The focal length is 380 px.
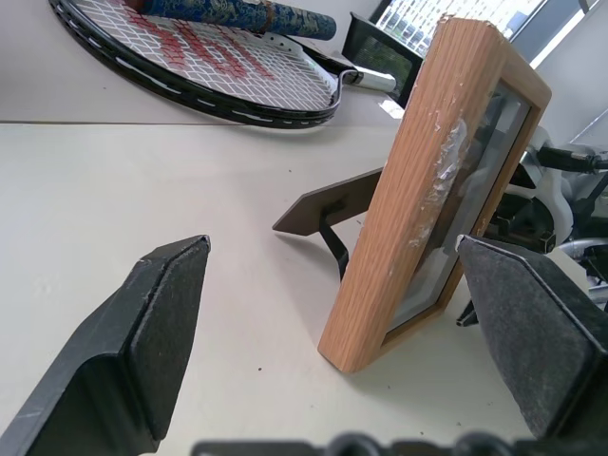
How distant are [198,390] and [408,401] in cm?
11.1

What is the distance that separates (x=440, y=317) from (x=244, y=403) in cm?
16.5

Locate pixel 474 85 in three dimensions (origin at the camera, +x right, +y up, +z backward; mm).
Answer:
(59, 50, -128)

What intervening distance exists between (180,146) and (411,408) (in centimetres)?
20.8

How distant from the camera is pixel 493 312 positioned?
3.32 inches

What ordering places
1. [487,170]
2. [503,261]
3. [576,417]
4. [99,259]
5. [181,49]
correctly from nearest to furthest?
[576,417] → [503,261] → [99,259] → [487,170] → [181,49]

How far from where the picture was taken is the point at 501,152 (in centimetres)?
20.7

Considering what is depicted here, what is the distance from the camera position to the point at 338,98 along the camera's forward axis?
41.5 centimetres

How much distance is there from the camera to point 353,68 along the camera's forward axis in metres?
0.537

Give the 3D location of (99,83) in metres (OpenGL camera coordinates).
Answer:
(-0.139, 0.099, -0.251)

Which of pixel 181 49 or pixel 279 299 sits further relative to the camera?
pixel 181 49

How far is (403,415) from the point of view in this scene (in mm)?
186

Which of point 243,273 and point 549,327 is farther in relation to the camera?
point 243,273

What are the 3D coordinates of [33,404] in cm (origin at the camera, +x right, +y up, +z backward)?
(-4.0, -2.6, -5.5)

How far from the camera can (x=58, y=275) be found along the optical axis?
0.149 m

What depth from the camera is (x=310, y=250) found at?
238mm

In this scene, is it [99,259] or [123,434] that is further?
[99,259]

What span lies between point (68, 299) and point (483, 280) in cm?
14.6

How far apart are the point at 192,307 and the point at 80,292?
88 mm

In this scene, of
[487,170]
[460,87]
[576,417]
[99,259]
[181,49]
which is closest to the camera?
[576,417]

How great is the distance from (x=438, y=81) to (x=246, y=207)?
14.1 centimetres

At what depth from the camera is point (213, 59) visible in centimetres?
33.8

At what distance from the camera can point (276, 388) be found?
0.161 m
